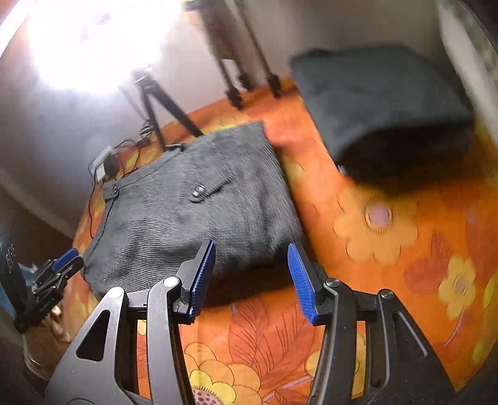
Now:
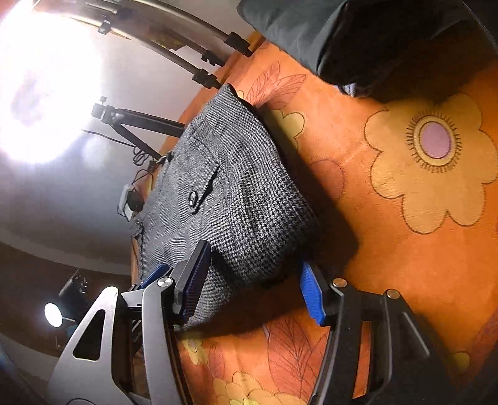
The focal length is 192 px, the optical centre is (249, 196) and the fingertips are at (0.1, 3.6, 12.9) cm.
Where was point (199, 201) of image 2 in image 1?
[205, 195]
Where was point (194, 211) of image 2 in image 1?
[196, 200]
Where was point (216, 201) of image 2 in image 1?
[224, 202]
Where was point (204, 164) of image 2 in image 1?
[219, 170]
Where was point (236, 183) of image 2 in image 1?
[251, 196]
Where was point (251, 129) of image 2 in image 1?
[270, 164]
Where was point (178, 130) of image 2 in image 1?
[187, 123]
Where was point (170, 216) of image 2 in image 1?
[159, 196]
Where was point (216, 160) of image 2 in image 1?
[232, 172]
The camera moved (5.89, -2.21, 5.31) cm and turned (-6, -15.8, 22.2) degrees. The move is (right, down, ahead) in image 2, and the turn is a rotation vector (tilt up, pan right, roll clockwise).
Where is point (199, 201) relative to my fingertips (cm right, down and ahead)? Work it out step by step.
Same point in image 1: (205, 195)
Lens distortion: small
Without the rotation = (205, 195) rotated by (6, 15.8, -22.2) degrees = (256, 182)
Shift in x = 256 − 199 = 57 px
Pixels from centre = 256 − 249 = 7 px
Depth = (focal length × move right − pixels from centre × move ahead) ÷ shift = (192 × 5.89 − 7 × 5.31) ÷ 57 = (1130.88 − 37.17) ÷ 57 = 1093.71 ÷ 57 = 19.2 cm
Right of the camera ≈ -5.2 cm
Down from the camera ≈ 0.5 cm
Offset = (right, down, depth) − fingertips = (-5.2, 0.5, 19.2) − (0.1, 3.6, 12.9) = (-5.3, -3.1, 6.3) cm
Between the fingers? no
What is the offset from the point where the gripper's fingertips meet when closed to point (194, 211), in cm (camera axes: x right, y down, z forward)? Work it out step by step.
Same point in image 1: (196, 200)
Lens distortion: small
Without the rotation = (196, 200) rotated by (6, 15.8, -22.2) degrees = (250, 190)
Shift in x = 250 − 194 = 56 px
Pixels from centre = 250 − 249 = 1 px
Depth = (focal length × move right − pixels from centre × move ahead) ÷ shift = (192 × 5.89 − 1 × 5.31) ÷ 56 = (1130.88 − 5.31) ÷ 56 = 1125.57 ÷ 56 = 20.1 cm
Right of the camera ≈ -6.0 cm
Down from the camera ≈ 1.6 cm
Offset = (right, down, depth) − fingertips = (-6.0, 1.6, 20.1) − (0.1, 3.6, 12.9) = (-6.1, -2.0, 7.2) cm
Between the fingers? no
